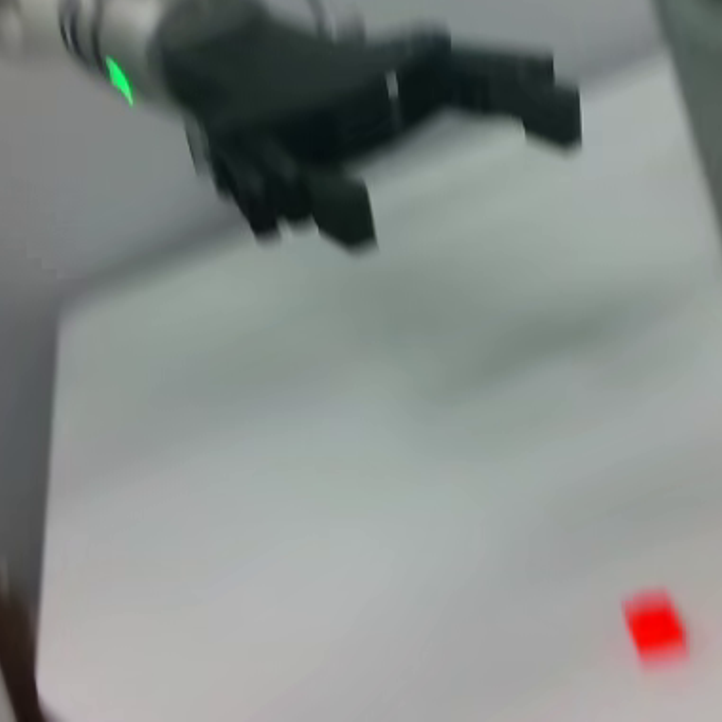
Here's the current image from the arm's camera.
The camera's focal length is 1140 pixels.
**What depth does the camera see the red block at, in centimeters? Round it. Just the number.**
38

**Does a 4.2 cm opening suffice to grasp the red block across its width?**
yes

